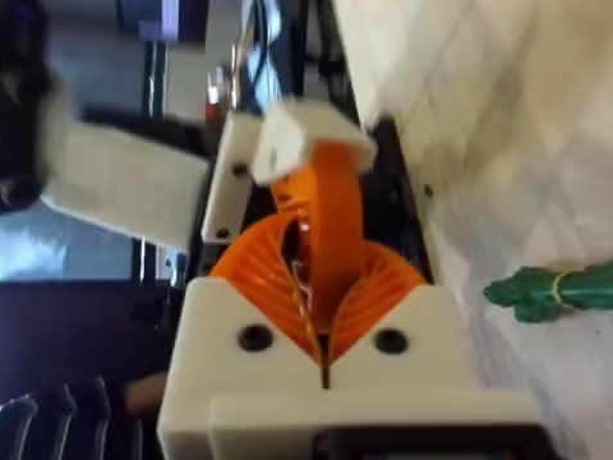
Input: Next: depth of point <428, 129> minus depth of the dark green vegetable at pixel <589, 288>.
Output: Roughly 0.184 metres
Input: More than 0.2 metres between the camera and point <514, 146>?
Output: Yes
Input: Work out how far point <92, 74> is from the camera's viewpoint.
Output: Roughly 2.401 metres
Input: Point <91, 137> is how far from the camera?
Output: Roughly 0.257 metres
Input: What margin of depth does point <91, 81> have over point <479, 63>?
Output: Roughly 2.052 metres
Input: Can you tell if point <198, 146> is more than 0.2 metres away from the camera?
Output: Yes
Input: What's the spatial distance between point <479, 63> and the dark green vegetable at pixel <589, 288>?
Output: Roughly 0.190 metres
